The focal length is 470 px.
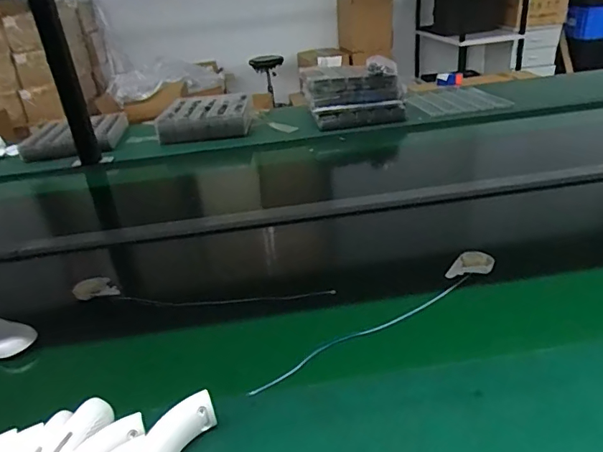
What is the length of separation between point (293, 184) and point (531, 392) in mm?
1186

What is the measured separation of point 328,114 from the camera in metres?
1.321

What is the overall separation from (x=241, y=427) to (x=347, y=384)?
0.115m

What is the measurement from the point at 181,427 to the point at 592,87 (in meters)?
2.386

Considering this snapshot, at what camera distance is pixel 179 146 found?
1.327 meters

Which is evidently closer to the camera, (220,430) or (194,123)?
(220,430)

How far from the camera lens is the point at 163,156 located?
4.388 ft

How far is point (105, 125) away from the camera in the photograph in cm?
140.5

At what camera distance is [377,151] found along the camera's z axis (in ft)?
4.742

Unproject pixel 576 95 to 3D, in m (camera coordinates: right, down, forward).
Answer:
(1.220, -0.581, 2.093)

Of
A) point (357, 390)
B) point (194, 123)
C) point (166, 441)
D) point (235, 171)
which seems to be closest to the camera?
point (166, 441)

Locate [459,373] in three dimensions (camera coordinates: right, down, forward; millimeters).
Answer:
(160, 149, 477)

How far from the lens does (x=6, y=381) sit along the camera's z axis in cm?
60.5

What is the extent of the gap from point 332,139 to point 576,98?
1329mm

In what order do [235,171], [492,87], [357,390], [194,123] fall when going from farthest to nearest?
[492,87] → [235,171] → [194,123] → [357,390]

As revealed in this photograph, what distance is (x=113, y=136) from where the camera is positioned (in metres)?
1.430

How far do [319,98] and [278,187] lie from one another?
0.323 m

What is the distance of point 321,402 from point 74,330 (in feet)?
2.609

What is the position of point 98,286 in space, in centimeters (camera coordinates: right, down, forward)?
(-30.0, 9.0, 69.8)

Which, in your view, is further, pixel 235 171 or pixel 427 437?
pixel 235 171

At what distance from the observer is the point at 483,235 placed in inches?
99.86

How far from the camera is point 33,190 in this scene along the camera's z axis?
1.387m
